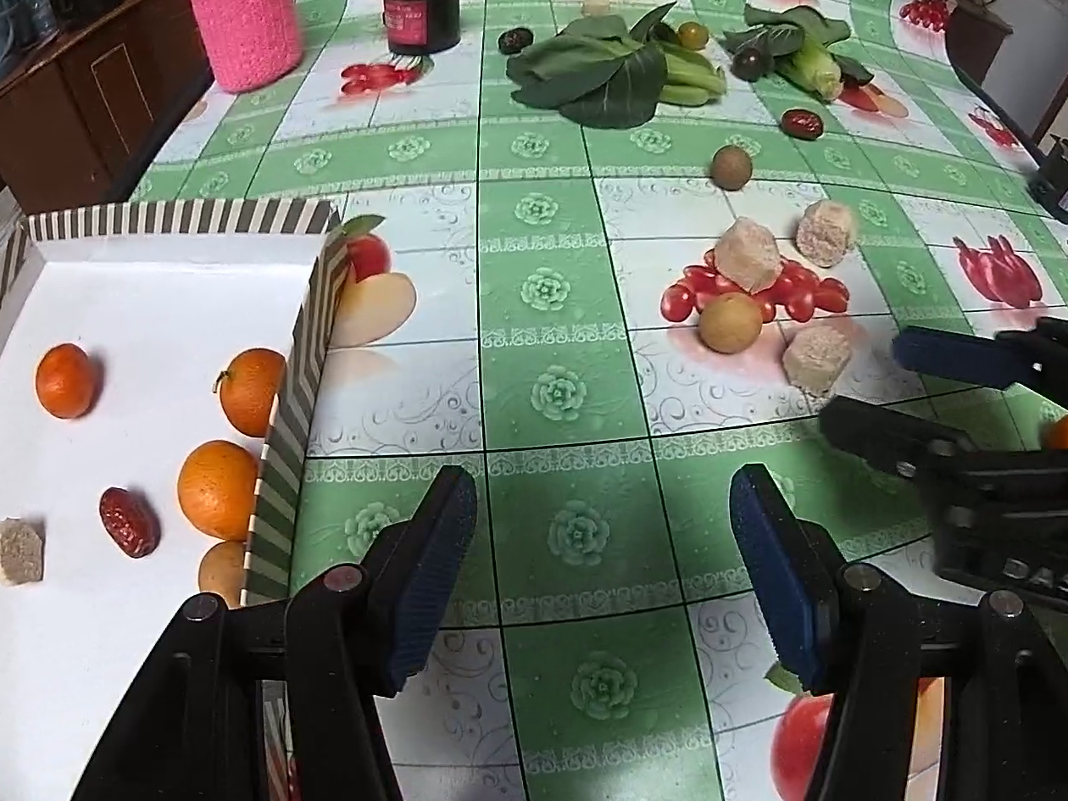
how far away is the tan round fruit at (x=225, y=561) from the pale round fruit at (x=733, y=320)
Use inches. 7.7 inches
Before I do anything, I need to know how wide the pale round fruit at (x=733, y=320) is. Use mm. 26 millimeters
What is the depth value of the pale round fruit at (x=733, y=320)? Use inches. 7.6 inches
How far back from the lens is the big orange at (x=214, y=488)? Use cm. 12.1 centimeters
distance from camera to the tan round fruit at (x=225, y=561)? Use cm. 11.5 centimeters
